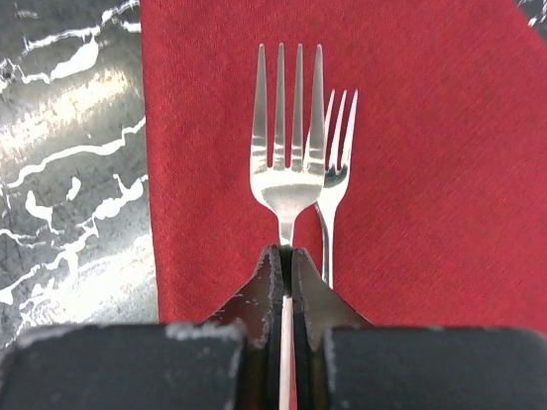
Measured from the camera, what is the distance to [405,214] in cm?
22.5

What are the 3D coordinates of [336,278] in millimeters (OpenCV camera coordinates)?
(37, 43, 225)

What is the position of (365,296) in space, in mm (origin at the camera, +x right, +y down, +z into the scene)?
(55, 55, 230)

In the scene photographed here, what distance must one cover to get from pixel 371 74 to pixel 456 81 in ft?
0.172

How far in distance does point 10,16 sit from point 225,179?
127 millimetres

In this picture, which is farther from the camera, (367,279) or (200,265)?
(367,279)

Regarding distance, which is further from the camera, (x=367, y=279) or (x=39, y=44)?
(x=367, y=279)

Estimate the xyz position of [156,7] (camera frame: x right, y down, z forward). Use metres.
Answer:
(-0.055, -0.092, 0.182)

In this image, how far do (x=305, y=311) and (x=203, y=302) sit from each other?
139 millimetres

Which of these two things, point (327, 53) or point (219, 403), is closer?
point (219, 403)

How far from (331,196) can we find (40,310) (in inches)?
6.64

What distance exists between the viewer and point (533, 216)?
0.777ft

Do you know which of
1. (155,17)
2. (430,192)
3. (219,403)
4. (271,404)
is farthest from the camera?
(430,192)

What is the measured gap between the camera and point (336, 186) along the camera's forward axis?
0.216m

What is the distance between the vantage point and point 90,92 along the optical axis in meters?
0.198

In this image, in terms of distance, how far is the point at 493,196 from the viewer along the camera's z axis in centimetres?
23.1

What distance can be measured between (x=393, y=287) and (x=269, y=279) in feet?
0.492

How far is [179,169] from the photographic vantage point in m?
0.195

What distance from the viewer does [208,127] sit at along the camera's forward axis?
0.197 meters

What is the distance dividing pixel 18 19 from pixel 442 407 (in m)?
0.234

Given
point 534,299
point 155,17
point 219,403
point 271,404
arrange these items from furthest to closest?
point 534,299, point 155,17, point 271,404, point 219,403

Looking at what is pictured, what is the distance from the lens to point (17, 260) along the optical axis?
0.207 m

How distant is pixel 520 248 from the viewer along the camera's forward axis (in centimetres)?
23.9
